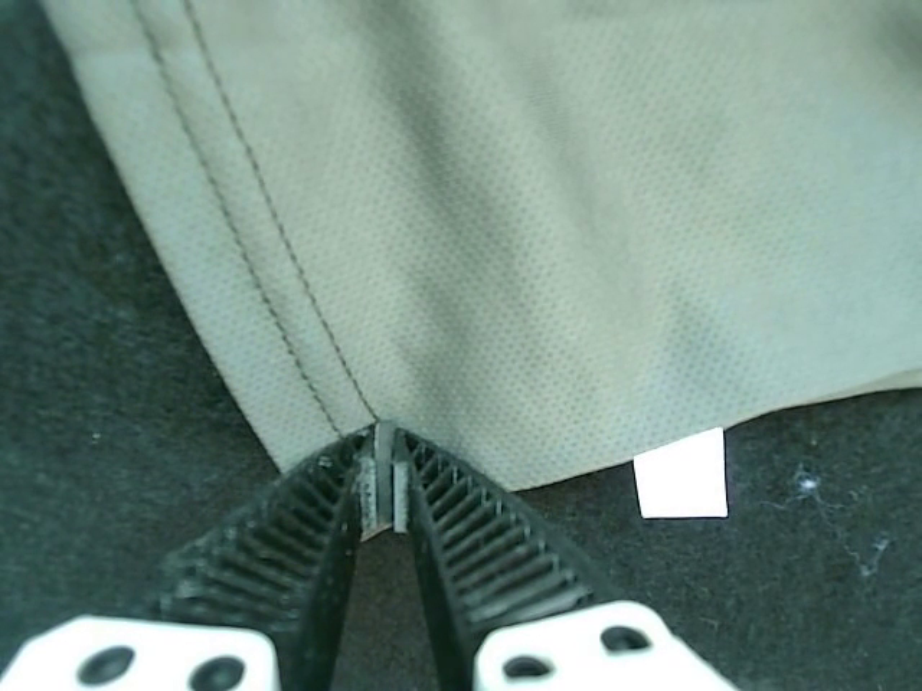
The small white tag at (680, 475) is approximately 1.9 cm in width.
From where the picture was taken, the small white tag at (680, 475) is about 14.2 cm away.
